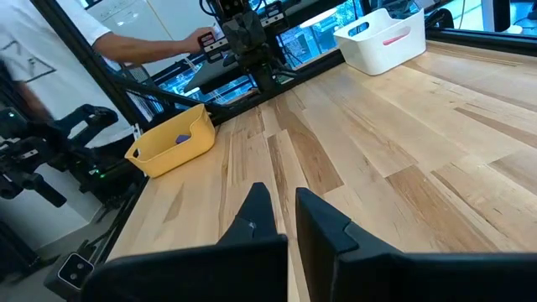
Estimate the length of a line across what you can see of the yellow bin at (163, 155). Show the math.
True size ≈ 20.0 cm
Edges: (133, 163), (211, 123)
Size in the image = √((211 − 133)² + (163 − 123)²) = 88 px
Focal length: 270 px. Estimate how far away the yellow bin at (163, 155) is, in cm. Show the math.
Distance = focal length × true size ÷ size in the image = 270 × 20.0 ÷ 88 = 61.4 cm
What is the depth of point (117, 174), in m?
0.830
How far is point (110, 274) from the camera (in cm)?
4.1
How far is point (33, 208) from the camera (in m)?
2.684
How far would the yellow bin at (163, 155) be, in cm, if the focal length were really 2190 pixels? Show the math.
Distance = focal length × true size ÷ size in the image = 2190 × 20.0 ÷ 88 = 497.7 cm
